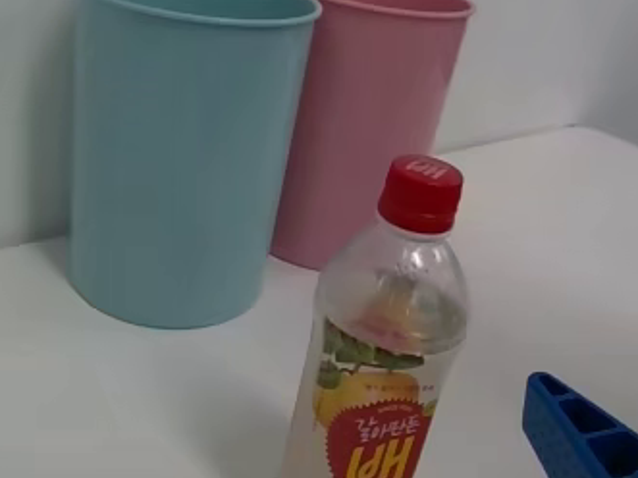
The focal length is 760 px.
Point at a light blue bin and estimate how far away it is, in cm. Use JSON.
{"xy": [184, 118], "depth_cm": 46.6}
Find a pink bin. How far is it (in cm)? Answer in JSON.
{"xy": [380, 72], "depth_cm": 55.2}
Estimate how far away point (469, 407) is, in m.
0.501
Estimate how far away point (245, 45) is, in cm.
44.8
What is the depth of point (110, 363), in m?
0.499
